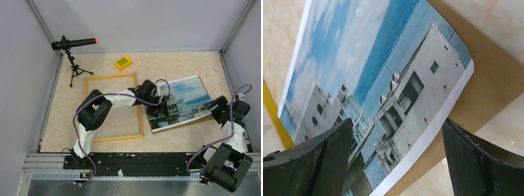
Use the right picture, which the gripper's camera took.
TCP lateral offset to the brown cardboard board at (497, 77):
8.4 cm to the right
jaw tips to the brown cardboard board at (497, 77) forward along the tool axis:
3.4 cm
